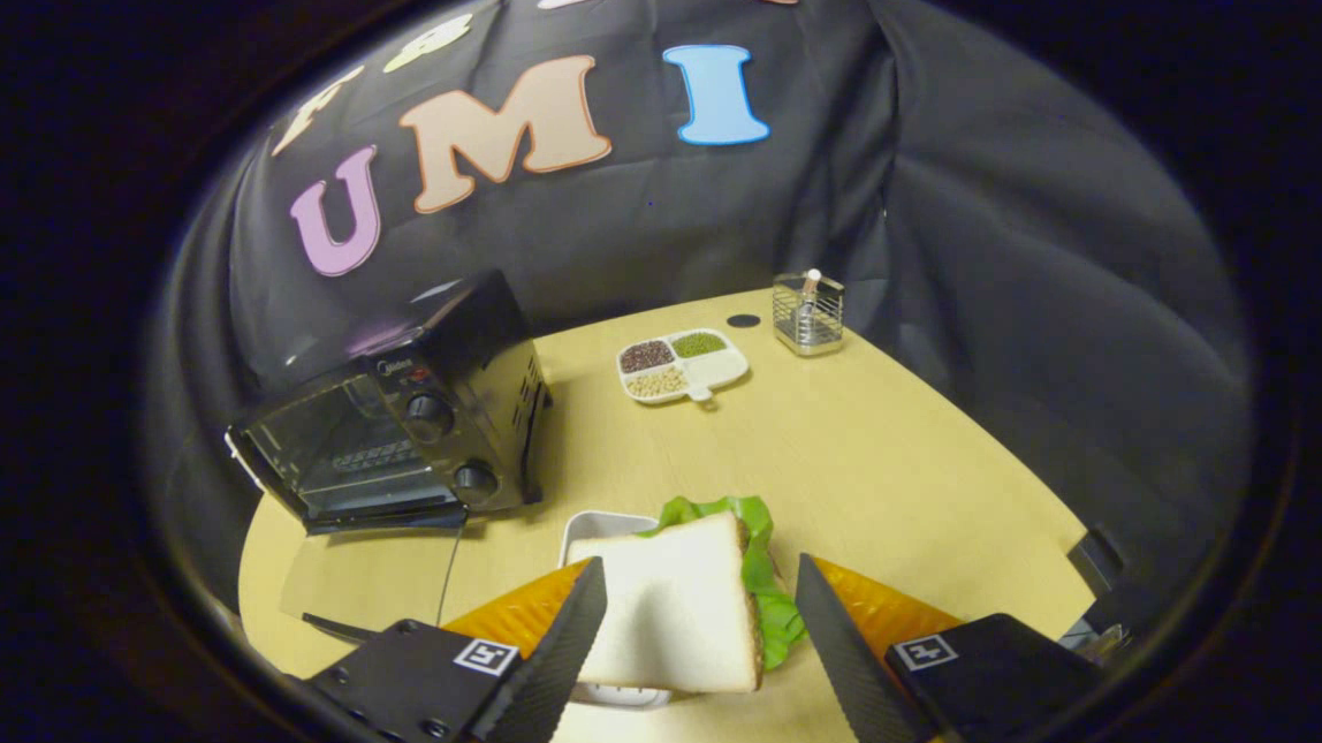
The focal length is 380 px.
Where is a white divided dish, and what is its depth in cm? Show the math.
Pixel: (712, 370)
Edge pixels: (620, 382), (741, 354)
Span in the image = √((741 − 620)² + (382 − 354)²) = 124 px
Actual span ≈ 15.5 cm
Depth = focal length × actual span / span in the image = 380 × 15.5 / 124 = 47.5 cm
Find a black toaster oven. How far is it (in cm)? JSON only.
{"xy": [389, 445], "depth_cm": 33.2}
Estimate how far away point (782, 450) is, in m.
0.343
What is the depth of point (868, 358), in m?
0.451
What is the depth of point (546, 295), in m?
0.629
